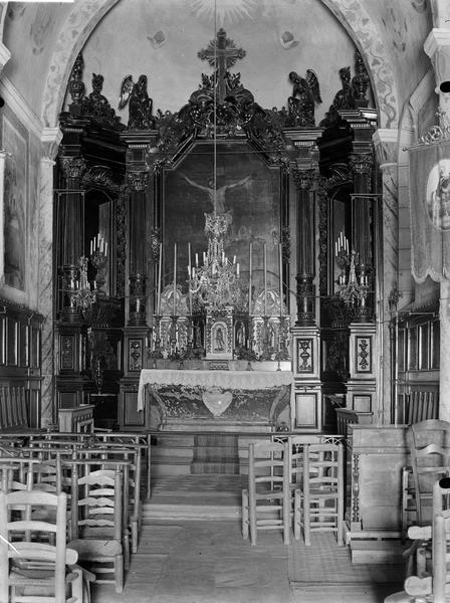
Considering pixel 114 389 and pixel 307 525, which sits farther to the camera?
pixel 114 389

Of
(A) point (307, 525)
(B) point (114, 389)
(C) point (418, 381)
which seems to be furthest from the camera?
(B) point (114, 389)

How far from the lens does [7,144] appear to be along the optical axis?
12.3 meters

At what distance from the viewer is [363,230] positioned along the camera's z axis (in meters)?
14.2

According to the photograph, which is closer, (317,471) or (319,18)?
(317,471)

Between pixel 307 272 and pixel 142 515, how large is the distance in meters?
6.61

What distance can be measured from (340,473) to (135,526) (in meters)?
1.97

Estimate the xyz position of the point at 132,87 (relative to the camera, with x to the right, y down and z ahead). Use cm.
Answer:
(-166, -382, 1528)

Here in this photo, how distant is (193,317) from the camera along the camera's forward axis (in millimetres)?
14797

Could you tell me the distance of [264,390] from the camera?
42.8 feet

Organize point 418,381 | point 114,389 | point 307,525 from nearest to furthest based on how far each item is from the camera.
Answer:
point 307,525
point 418,381
point 114,389

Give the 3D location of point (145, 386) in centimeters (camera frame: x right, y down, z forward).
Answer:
(-122, 130, 1307)

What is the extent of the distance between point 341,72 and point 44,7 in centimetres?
507

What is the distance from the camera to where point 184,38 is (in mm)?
15406

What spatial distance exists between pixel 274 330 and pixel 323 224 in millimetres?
2084

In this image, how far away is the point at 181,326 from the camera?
14.7 m

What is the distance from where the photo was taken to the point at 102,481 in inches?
260

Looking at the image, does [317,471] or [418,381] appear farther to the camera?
[418,381]

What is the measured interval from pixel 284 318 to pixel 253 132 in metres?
3.39

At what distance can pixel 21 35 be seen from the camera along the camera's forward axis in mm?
12734

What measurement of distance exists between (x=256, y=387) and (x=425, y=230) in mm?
3938

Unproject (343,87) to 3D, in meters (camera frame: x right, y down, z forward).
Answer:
(2.05, -3.70, 14.81)

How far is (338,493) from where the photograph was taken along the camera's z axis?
8.28m
